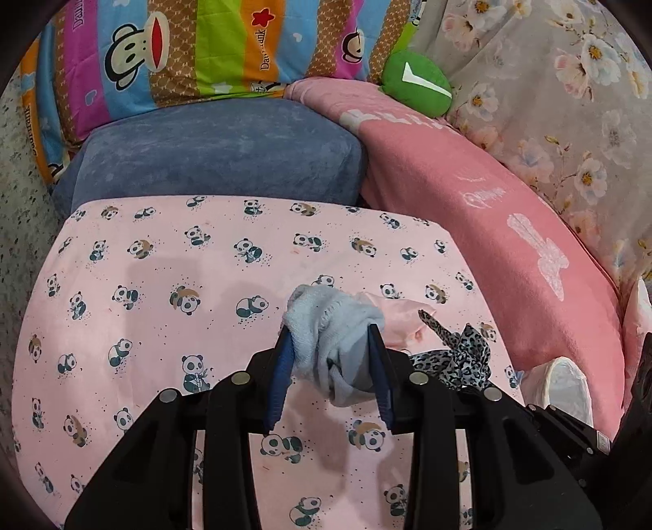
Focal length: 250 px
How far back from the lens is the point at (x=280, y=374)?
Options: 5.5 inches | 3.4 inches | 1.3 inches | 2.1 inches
3.4 inches
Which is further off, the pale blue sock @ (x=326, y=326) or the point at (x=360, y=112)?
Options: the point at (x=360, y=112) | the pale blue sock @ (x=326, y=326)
the point at (x=360, y=112)
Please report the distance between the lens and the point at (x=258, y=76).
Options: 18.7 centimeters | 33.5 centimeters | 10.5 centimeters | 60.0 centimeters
60.0 centimeters
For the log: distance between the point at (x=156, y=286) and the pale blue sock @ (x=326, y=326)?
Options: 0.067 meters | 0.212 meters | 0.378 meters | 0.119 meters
0.212 meters
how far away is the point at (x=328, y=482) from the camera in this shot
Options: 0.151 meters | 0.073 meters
0.151 meters
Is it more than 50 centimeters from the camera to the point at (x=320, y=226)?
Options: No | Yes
No
